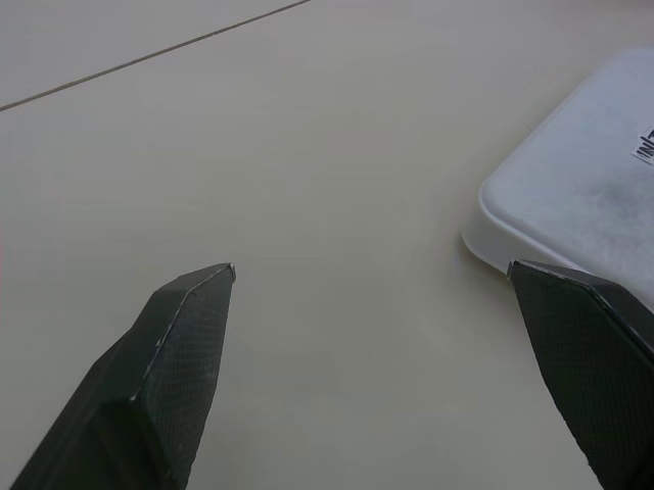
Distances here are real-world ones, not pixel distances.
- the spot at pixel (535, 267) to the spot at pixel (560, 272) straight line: 0.6 cm
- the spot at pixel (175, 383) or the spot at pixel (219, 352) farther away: the spot at pixel (219, 352)
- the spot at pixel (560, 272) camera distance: 8.2 cm
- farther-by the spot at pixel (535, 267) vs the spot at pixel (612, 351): 2.4 cm
